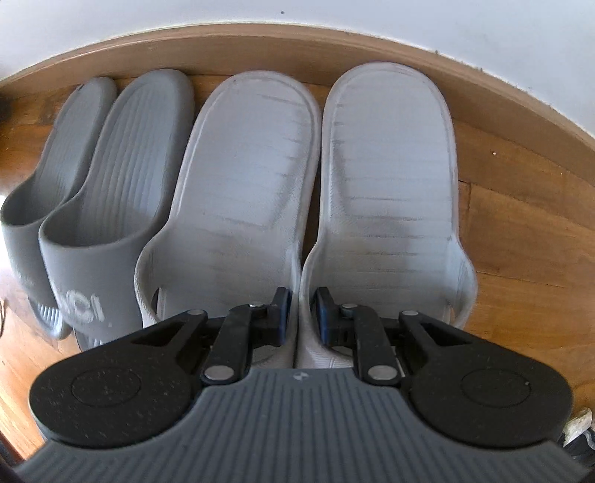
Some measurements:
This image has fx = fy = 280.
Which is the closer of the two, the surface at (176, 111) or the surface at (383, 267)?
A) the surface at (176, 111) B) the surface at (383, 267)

B)

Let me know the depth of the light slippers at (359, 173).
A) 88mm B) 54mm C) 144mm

C)

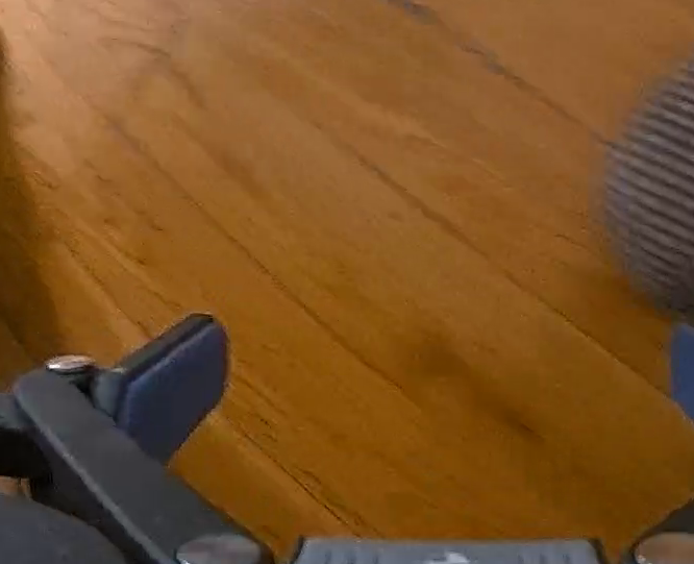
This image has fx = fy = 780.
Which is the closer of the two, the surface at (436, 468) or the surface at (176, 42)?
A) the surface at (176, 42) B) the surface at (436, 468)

B)

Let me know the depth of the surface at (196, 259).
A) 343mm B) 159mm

A)

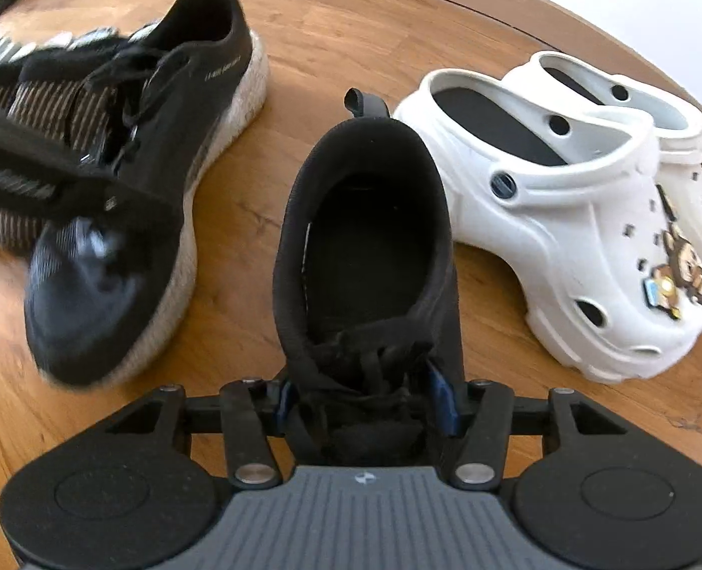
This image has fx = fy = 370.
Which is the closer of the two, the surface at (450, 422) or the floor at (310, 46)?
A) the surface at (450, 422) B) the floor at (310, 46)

A)

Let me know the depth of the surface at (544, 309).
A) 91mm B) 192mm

B)

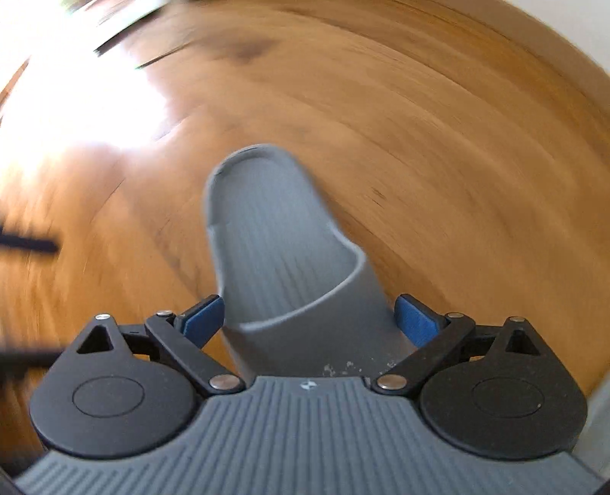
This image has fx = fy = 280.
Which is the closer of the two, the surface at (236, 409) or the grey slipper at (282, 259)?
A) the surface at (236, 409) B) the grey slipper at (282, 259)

A)

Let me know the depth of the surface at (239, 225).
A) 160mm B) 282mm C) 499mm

A)

